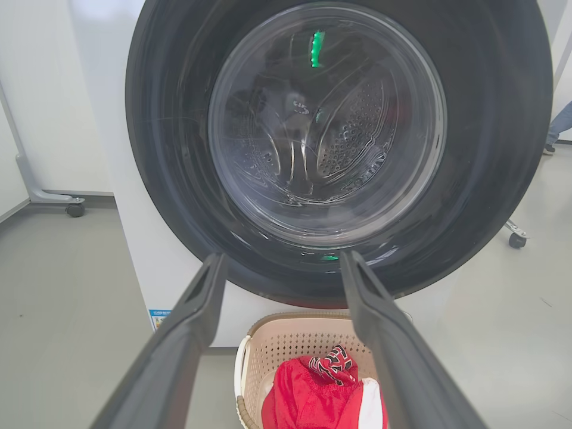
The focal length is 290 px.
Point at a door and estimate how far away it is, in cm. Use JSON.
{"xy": [493, 148], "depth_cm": 34.6}
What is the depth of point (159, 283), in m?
0.53
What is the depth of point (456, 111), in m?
0.36
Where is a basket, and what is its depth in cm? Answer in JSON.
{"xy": [285, 325], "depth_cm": 55.7}
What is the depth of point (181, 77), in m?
0.36
